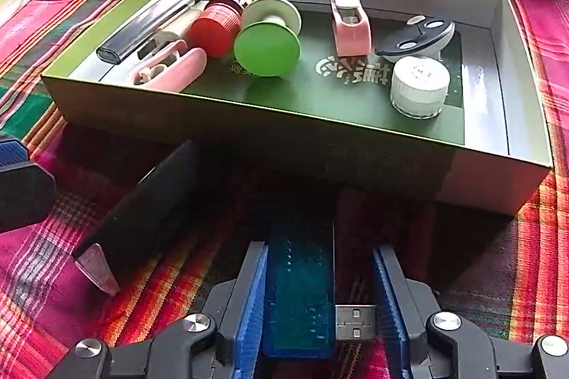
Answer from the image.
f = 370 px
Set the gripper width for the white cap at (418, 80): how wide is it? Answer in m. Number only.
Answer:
0.026
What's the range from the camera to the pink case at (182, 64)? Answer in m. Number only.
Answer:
0.178
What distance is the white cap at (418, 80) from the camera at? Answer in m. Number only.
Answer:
0.159
